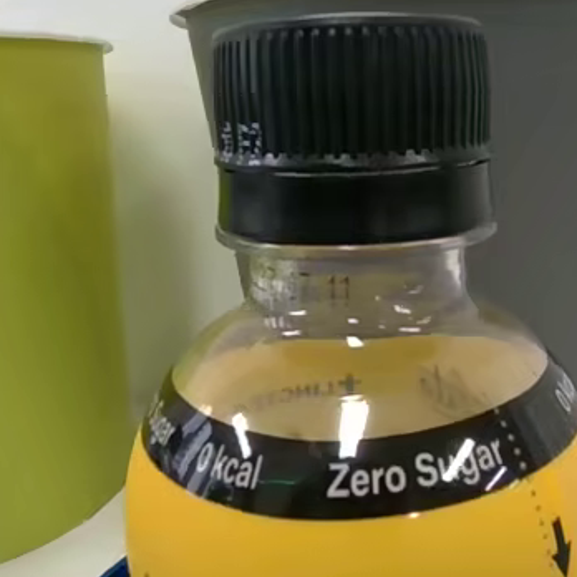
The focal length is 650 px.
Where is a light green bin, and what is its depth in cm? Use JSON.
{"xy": [35, 307], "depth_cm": 28.4}
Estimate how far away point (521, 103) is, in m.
0.160
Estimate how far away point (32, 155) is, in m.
0.267
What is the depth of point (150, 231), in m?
0.409
